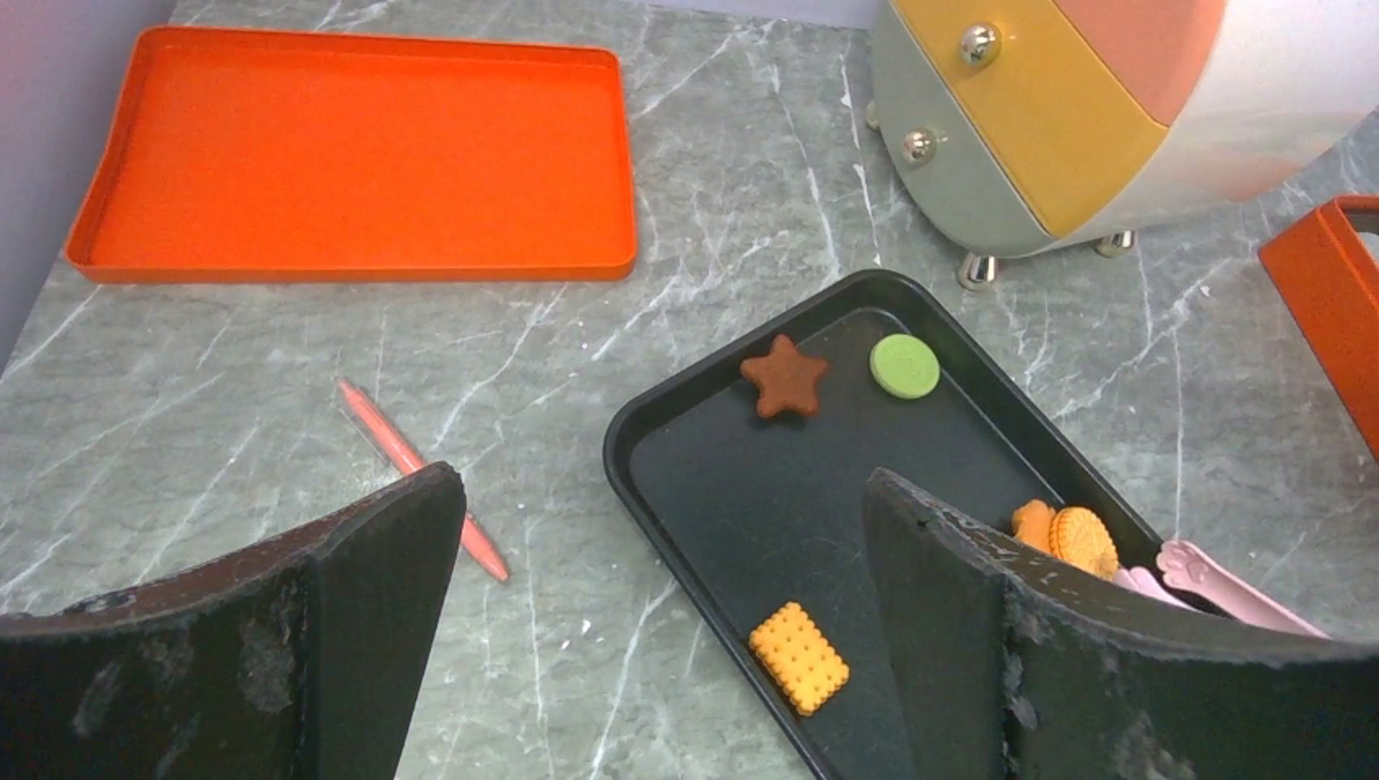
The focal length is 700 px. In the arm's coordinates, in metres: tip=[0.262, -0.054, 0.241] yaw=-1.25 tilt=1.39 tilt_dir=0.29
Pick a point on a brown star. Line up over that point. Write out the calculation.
Brown star: at (787, 372)
Going straight down, the gripper lands at: (600, 647)
Gap right in the picture: about 0.098 m
Gap up in the picture: about 0.154 m
Picture right, in the arm's axes = (cos(yaw), sin(yaw)) = (cos(-1.25), sin(-1.25)) = (0.315, -0.949)
Picture up, in the arm's axes = (-sin(yaw), cos(yaw)) = (0.949, 0.315)
Move = gap right * picture right + gap up * picture up = 0.098 * (0.315, -0.949) + 0.154 * (0.949, 0.315) = (0.177, -0.044) m
New position = tip + move = (0.262, -0.054) + (0.177, -0.044) = (0.439, -0.098) m
Distance to move = sqrt(0.177^2 + (-0.044)^2) = 0.182 m
Lined up before moving (within 0.02 m)? 0.182 >= 0.02, so no
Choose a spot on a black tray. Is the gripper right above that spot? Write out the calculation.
Black tray: at (739, 486)
Going straight down, the gripper lands at: (600, 647)
Gap right in the picture: about 0.072 m
Gap up in the picture: about 0.089 m
Picture right, in the arm's axes = (cos(yaw), sin(yaw)) = (cos(-1.25), sin(-1.25)) = (0.315, -0.949)
Picture up, in the arm's axes = (-sin(yaw), cos(yaw)) = (0.949, 0.315)
Move = gap right * picture right + gap up * picture up = 0.072 * (0.315, -0.949) + 0.089 * (0.949, 0.315) = (0.107, -0.040) m
New position = tip + move = (0.262, -0.054) + (0.107, -0.040) = (0.369, -0.094) m
Distance to move = sqrt(0.107^2 + (-0.040)^2) = 0.114 m
Lined up (within 0.02 m)? 0.114 >= 0.02, so no
